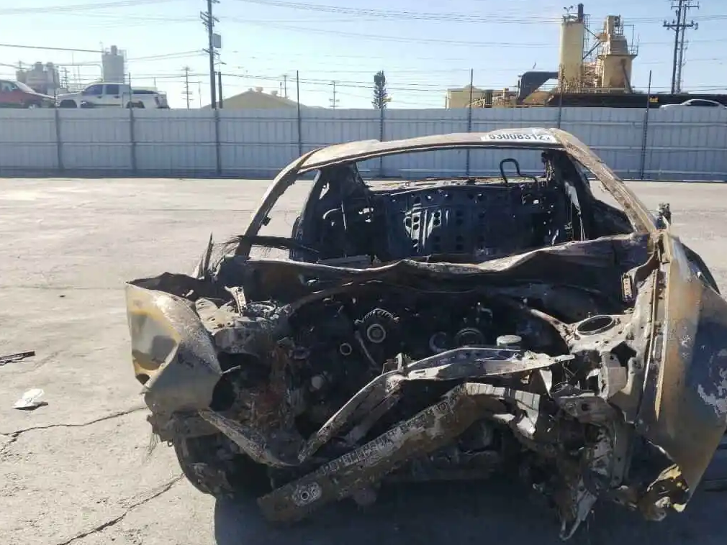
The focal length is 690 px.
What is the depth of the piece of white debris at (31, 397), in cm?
442.4
